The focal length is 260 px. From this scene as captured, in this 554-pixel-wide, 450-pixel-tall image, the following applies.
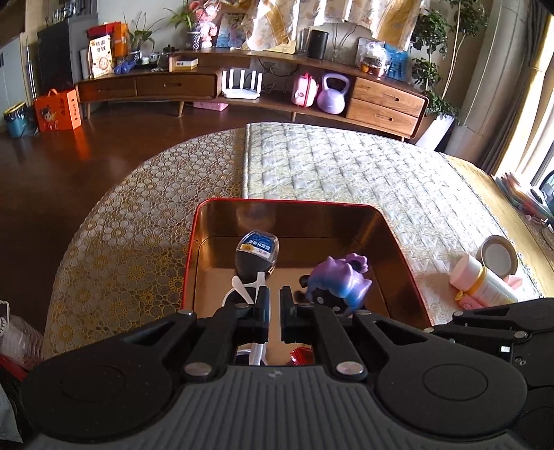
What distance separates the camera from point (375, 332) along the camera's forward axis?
7.1 cm

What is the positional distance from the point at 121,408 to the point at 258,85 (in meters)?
1.77

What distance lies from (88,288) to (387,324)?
0.881ft

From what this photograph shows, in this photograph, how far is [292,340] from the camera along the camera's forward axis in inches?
3.75

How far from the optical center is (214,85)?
4.602ft

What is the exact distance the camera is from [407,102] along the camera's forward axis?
1.36 meters

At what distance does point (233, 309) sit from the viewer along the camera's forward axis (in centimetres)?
9.6

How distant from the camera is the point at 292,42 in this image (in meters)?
1.37

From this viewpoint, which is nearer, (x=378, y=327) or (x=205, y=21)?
(x=378, y=327)

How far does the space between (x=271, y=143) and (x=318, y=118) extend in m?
1.41

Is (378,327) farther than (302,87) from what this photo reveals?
No

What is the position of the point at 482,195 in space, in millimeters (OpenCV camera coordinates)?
(497, -83, 467)

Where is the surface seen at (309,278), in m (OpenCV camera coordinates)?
(0.029, 0.039, 0.213)

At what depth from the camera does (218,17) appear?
1.30 metres

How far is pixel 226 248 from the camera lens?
264 mm

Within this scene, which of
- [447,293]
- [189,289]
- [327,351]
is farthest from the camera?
[447,293]

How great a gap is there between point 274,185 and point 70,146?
5.653 feet

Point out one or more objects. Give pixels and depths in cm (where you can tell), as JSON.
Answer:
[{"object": "pink-capped cream tube", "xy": [482, 281], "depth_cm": 23.1}, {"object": "sunglasses", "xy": [242, 290]}, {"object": "round compact", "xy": [497, 254], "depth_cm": 28.0}, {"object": "low wooden sideboard", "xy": [248, 90], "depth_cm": 155.0}, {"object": "tray", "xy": [188, 267], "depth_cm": 17.7}]
